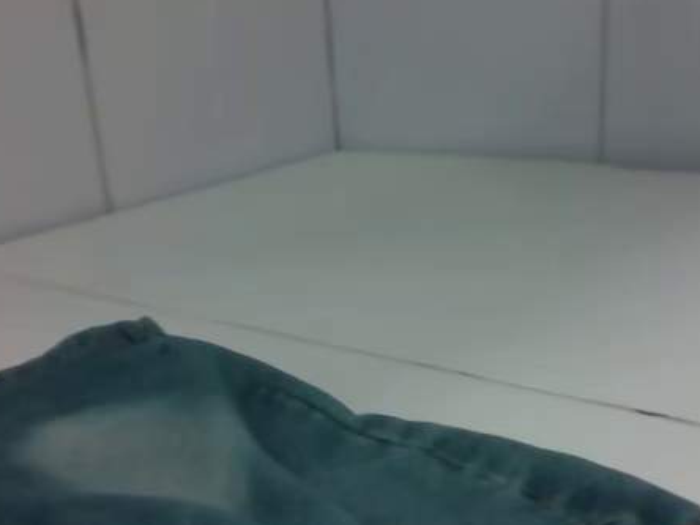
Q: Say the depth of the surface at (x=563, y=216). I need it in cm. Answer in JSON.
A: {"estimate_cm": 89.2}
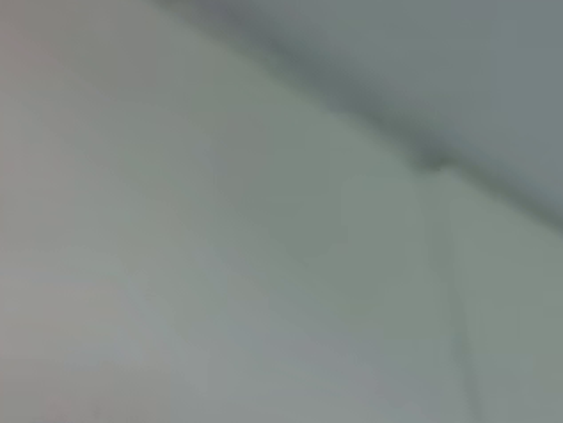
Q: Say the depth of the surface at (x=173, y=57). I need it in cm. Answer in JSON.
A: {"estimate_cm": 58.3}
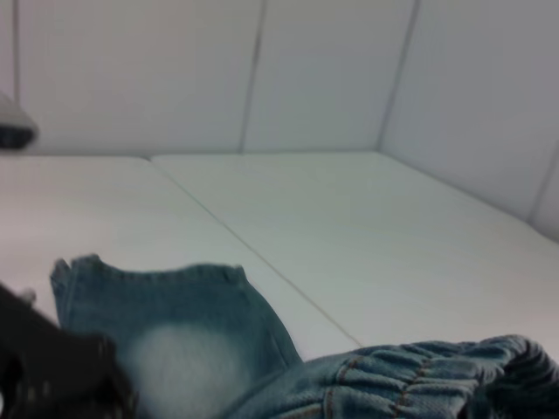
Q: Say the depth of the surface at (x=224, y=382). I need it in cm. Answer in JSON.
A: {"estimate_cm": 42.9}
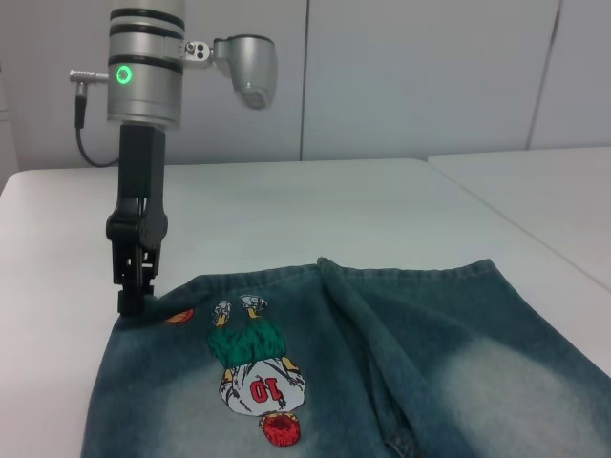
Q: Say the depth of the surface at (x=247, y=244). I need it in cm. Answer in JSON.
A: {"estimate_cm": 60.3}
